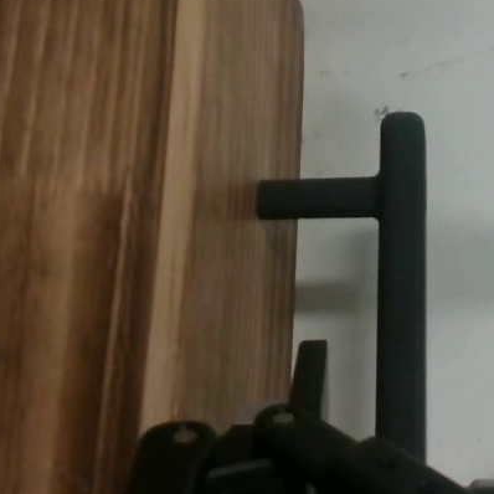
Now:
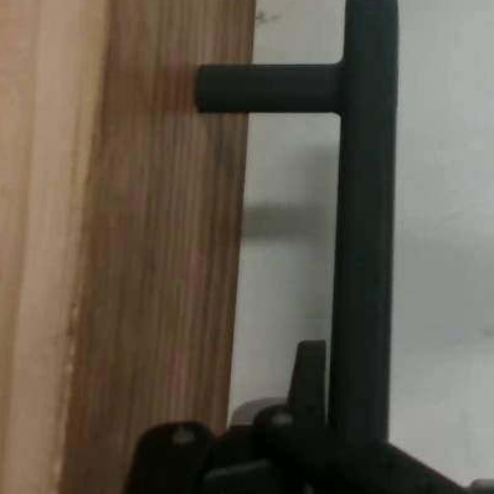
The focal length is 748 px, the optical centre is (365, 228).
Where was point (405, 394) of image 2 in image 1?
out of view
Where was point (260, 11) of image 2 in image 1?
[383, 107]
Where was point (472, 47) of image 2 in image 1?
out of view
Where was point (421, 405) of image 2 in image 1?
out of view
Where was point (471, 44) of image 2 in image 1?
out of view
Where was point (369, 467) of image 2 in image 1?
on the gripper
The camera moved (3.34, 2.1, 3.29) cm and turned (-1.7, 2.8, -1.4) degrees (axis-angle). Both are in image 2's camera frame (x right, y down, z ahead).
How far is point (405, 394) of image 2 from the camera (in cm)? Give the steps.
Same point in image 1: out of view, so can't triangulate
Depth by eye ≈ 24.7 cm
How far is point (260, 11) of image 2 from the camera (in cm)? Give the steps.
Same point in image 1: (383, 107)
Lens distortion: small
Without the rotation = (383, 107) rotated by (1.7, -2.8, 1.4) degrees = (350, 84)
Parallax in x = 350 - 260 = 90 px
Pixels from centre = 350 - 365 = -15 px
Depth = (focal length × move right - pixels from centre × move ahead) / parallax = (748 × 3.34 - (-15) × 3.29) / 90 = (2498.32 - (-49.35)) / 90 = 2547.67 / 90 = 28.3 cm
